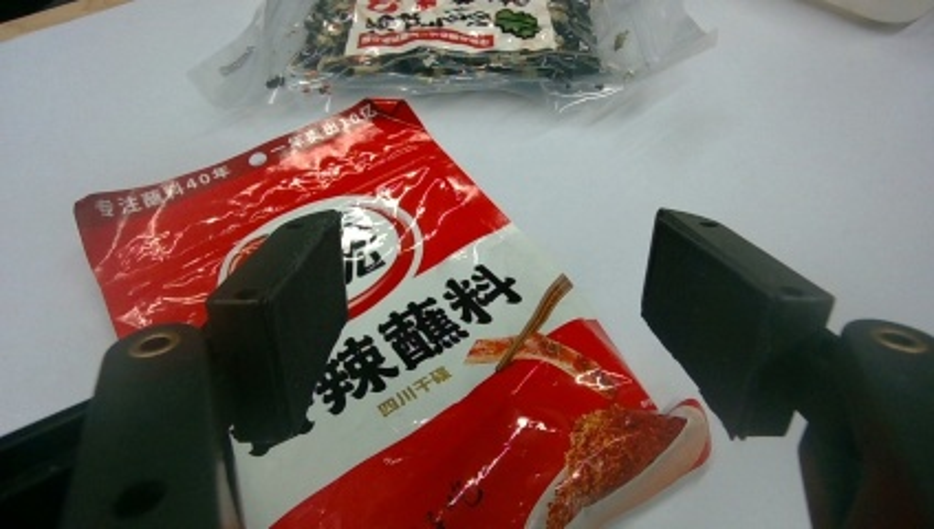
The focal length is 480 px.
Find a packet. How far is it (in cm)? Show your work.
Position in the image: (558, 51)
Edges: (216, 55), (692, 55)
Span in the image = 692 - 216 = 476 px
True span ≈ 26.3 cm
Distance from the camera = focal length × true span / span in the image = 480 × 26.3 / 476 = 26.5 cm
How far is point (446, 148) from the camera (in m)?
0.243
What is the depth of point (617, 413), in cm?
14.7
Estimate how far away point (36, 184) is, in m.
0.229
